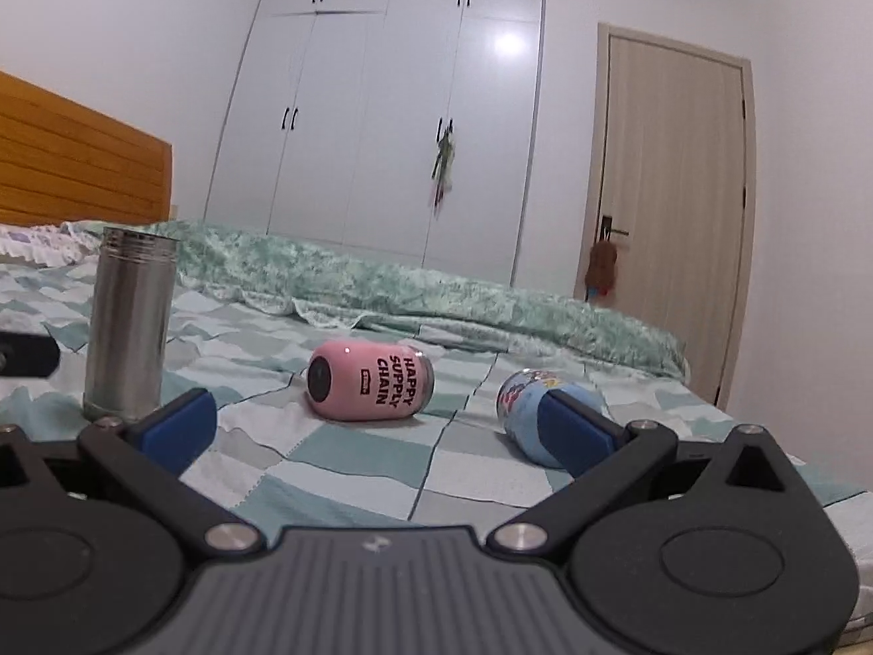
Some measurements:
Trading the positions of the tall stainless-steel cup seen at (136, 262) and the pink cup seen at (357, 379), which of them, the pink cup seen at (357, 379) or the tall stainless-steel cup seen at (136, 262), moves to the right? the tall stainless-steel cup
If this image were split down the middle into two tiles, which tile would lack the part of the wooden headboard seen at (0, 149), right or left? right
Which half of the photo, right or left, would you crop off to get rid of the part of the wooden headboard seen at (0, 149)? left
Viewed from the camera, which direction does the tall stainless-steel cup seen at (136, 262) move if it trades places with the pink cup seen at (357, 379): right or left? right
If the robot must leave behind whichever item appears nearer the bottom of the photo, which of the tall stainless-steel cup seen at (136, 262) or the pink cup seen at (357, 379) does it take? the tall stainless-steel cup
